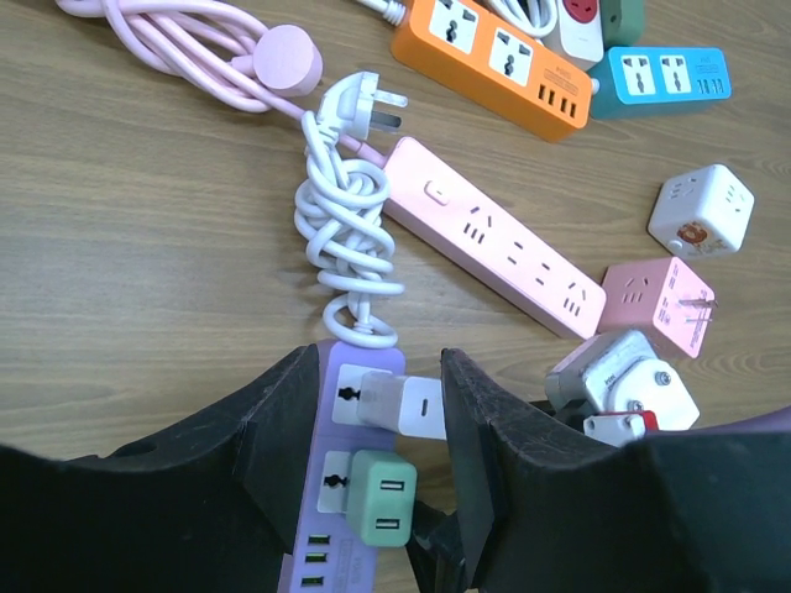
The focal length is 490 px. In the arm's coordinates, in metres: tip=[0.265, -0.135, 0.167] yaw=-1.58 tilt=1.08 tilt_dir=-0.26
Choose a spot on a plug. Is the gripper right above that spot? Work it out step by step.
Plug: at (383, 482)
Spot straight below the gripper: (281, 362)
Error right in the image ≈ 0.038 m
Error up in the image ≈ -0.060 m
Image right, in the arm's axes = (cos(yaw), sin(yaw)) = (cos(-1.58), sin(-1.58)) = (-0.009, -1.000)
Image up, in the arm's axes = (-sin(yaw), cos(yaw)) = (1.000, -0.009)
Move = error right · image right + error up · image up = 0.038 · (-0.009, -1.000) + (-0.060) · (1.000, -0.009) = (-0.060, -0.037) m
Goal = tip + move = (0.265, -0.135) + (-0.060, -0.037) = (0.205, -0.172) m
Length of the move = √((-0.060)² + (-0.037)²) = 0.070 m
Lined up (within 0.02 m)? 0.070 ≥ 0.02, so no
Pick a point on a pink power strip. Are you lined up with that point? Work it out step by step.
Pink power strip: at (435, 203)
Spot straight below the gripper: (281, 362)
Error right in the image ≈ 0.088 m
Error up in the image ≈ 0.101 m
Image right, in the arm's axes = (cos(yaw), sin(yaw)) = (cos(-1.58), sin(-1.58)) = (-0.009, -1.000)
Image up, in the arm's axes = (-sin(yaw), cos(yaw)) = (1.000, -0.009)
Move = error right · image right + error up · image up = 0.088 · (-0.009, -1.000) + 0.101 · (1.000, -0.009) = (0.100, -0.089) m
Goal = tip + move = (0.265, -0.135) + (0.100, -0.089) = (0.365, -0.224) m
Length of the move = √(0.100² + (-0.089)²) = 0.134 m
Lined up (within 0.02 m)? 0.134 ≥ 0.02, so no
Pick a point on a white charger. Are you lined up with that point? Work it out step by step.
White charger: at (701, 215)
Spot straight below the gripper: (281, 362)
Error right in the image ≈ 0.324 m
Error up in the image ≈ 0.117 m
Image right, in the arm's axes = (cos(yaw), sin(yaw)) = (cos(-1.58), sin(-1.58)) = (-0.009, -1.000)
Image up, in the arm's axes = (-sin(yaw), cos(yaw)) = (1.000, -0.009)
Move = error right · image right + error up · image up = 0.324 · (-0.009, -1.000) + 0.117 · (1.000, -0.009) = (0.114, -0.325) m
Goal = tip + move = (0.265, -0.135) + (0.114, -0.325) = (0.379, -0.460) m
Length of the move = √(0.114² + (-0.325)²) = 0.344 m
Lined up (within 0.02 m)? 0.344 ≥ 0.02, so no
